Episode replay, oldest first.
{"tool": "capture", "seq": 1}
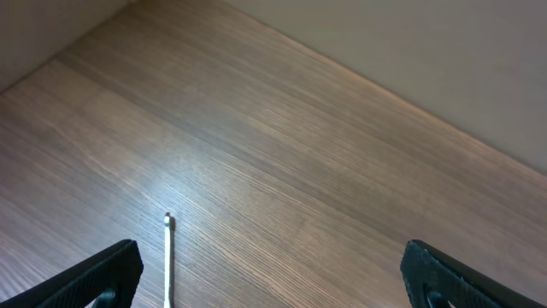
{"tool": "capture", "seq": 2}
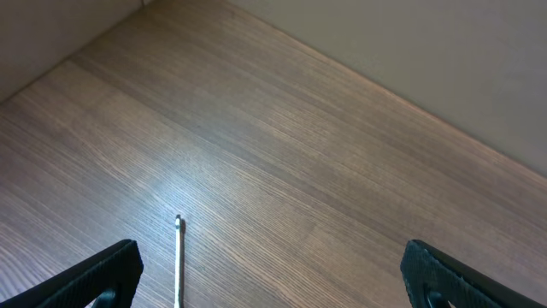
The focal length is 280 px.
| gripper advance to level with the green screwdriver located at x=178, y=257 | 174 mm |
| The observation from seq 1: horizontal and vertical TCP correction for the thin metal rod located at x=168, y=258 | 127 mm left; 185 mm down |
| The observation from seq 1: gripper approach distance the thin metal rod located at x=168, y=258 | 172 mm |
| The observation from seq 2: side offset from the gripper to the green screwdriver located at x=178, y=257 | 116 mm left |
